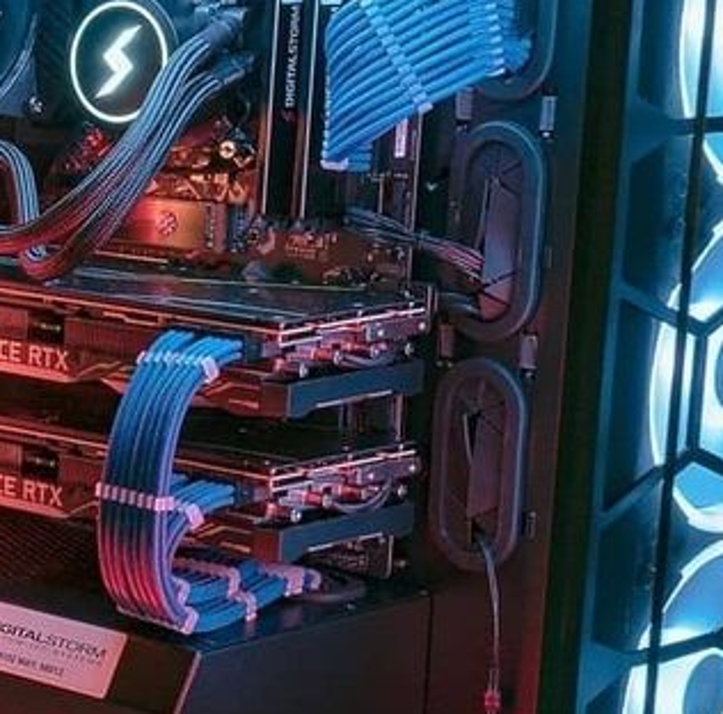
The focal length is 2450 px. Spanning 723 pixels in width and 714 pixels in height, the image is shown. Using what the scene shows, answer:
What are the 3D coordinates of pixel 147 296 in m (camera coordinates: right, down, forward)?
(-0.11, -0.03, 1.22)

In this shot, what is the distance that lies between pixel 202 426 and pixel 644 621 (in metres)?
0.31

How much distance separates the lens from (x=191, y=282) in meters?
1.30

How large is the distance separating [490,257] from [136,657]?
26cm

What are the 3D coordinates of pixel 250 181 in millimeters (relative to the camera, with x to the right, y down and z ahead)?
(-60, -94, 1321)

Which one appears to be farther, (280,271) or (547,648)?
(280,271)

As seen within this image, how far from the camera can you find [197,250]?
1354 mm

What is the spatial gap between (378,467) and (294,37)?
0.75ft

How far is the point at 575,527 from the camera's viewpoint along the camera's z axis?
1.00m

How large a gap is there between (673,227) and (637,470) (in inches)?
4.0

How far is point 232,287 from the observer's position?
1.29 metres

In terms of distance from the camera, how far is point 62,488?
125 cm

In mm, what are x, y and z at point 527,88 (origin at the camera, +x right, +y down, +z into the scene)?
(80, -131, 1201)

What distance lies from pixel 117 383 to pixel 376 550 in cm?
17

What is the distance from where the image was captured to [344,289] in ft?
4.17

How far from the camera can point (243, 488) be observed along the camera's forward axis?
1.19m

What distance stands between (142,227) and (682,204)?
1.45 ft

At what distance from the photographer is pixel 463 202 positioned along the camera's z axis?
1237mm

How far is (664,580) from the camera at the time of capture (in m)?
1.04

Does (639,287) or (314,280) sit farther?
(314,280)

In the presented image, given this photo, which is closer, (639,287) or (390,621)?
(639,287)
